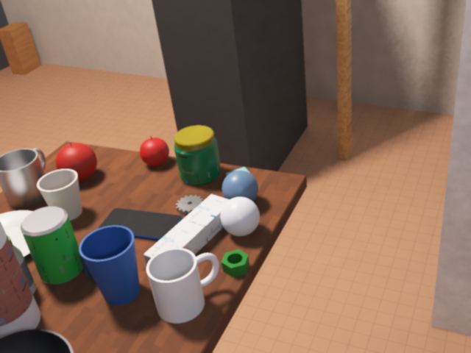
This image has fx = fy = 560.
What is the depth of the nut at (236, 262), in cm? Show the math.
True span ~ 4.2 cm
Edges: (222, 266), (248, 260)
Span in pixels = sqrt((248 - 222)**2 + (266 - 260)**2) = 27 px
Depth = focal length * true span / span in pixels = 560 * 4.2 / 27 = 87.1 cm
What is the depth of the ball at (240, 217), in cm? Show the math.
True span ~ 6.4 cm
Edges: (240, 197), (240, 235)
Span in pixels = 235 - 197 = 38 px
Depth = focal length * true span / span in pixels = 560 * 6.4 / 38 = 94.3 cm
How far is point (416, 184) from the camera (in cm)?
237.2
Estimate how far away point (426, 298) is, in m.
1.84
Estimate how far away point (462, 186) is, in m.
1.44
